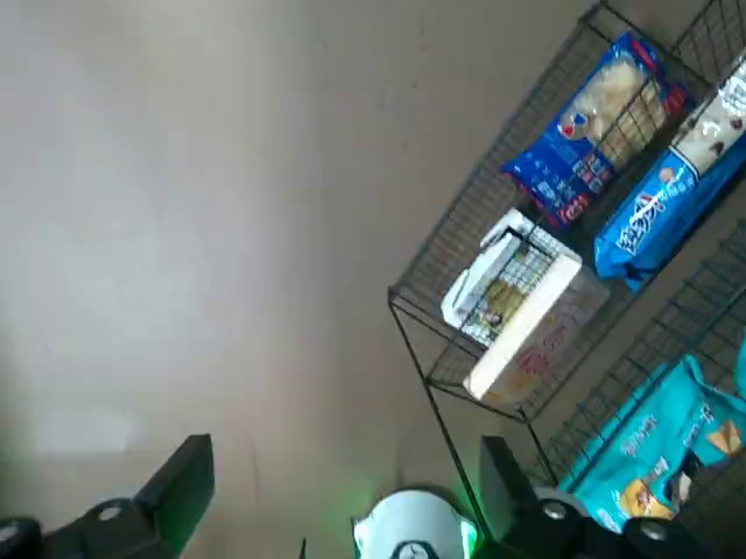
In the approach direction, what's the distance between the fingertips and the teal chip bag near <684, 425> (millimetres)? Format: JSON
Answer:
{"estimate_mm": 60}
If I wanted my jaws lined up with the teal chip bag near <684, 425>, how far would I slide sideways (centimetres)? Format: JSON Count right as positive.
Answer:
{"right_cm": 15.9}
